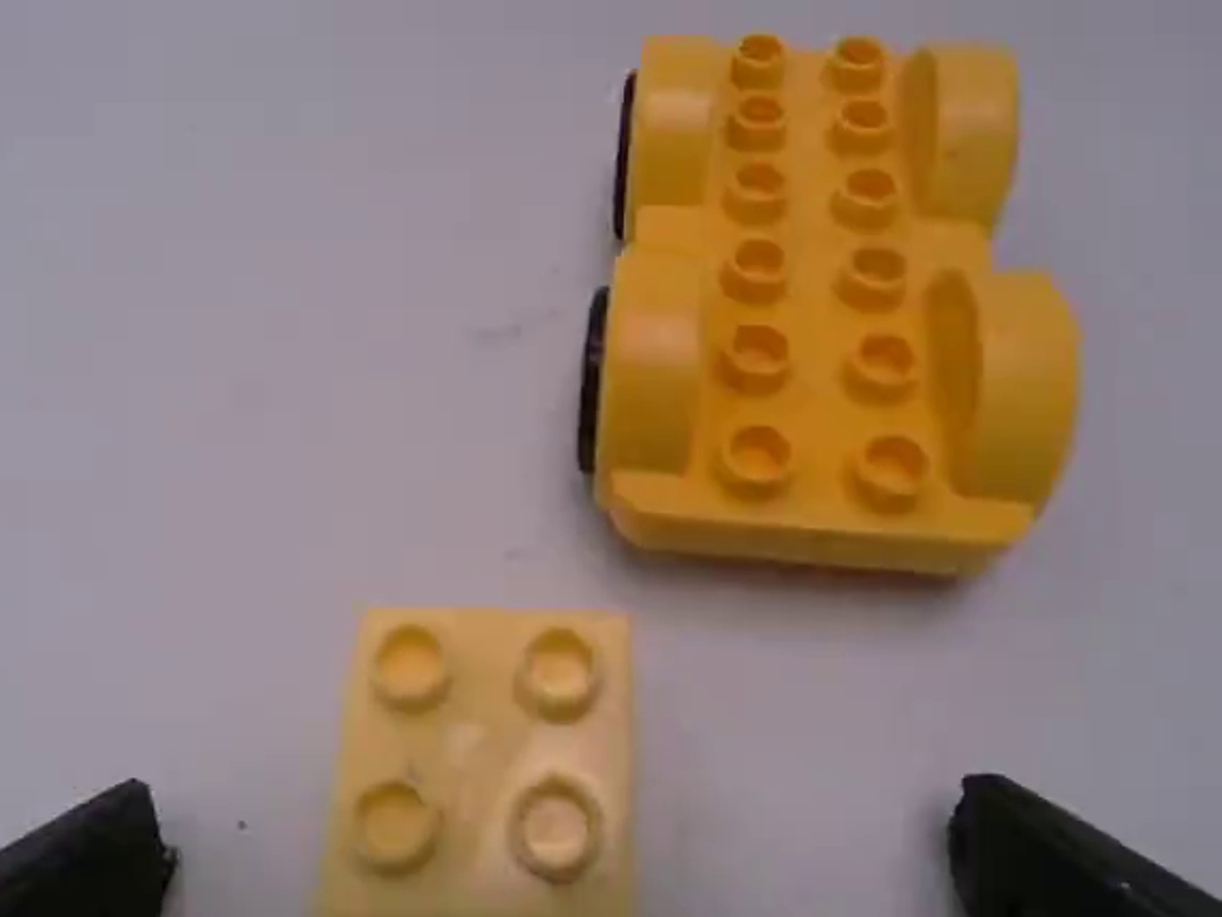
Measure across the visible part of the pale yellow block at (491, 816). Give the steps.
Physical size ≈ 2.8 cm
Endpoints: (332, 816), (633, 816)
Size in the image = 633 - 332 = 301 px
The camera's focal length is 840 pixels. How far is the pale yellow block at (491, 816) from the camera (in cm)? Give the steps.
Distance = focal length * physical size / size in the image = 840 * 2.8 / 301 = 7.8 cm
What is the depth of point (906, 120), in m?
0.13
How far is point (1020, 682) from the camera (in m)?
0.11
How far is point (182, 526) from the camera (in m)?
0.13
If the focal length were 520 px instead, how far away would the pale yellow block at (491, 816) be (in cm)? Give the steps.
Distance = focal length * physical size / size in the image = 520 * 2.8 / 301 = 4.8 cm
